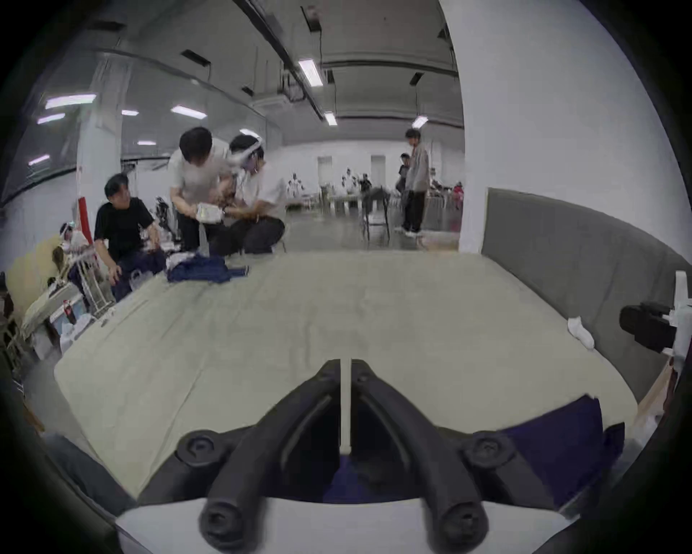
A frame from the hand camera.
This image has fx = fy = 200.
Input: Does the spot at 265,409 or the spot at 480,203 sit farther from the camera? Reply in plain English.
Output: The spot at 480,203 is deeper.
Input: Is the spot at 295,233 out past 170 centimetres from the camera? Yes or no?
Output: yes
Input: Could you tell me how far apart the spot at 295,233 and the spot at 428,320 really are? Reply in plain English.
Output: Looks like 359.0 centimetres.
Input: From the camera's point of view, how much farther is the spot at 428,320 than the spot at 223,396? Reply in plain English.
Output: by 21.1 centimetres
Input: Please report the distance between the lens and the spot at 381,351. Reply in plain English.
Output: Somewhere near 42.9 centimetres.
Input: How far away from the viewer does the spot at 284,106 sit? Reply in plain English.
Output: It's roughly 416.6 centimetres from the lens.
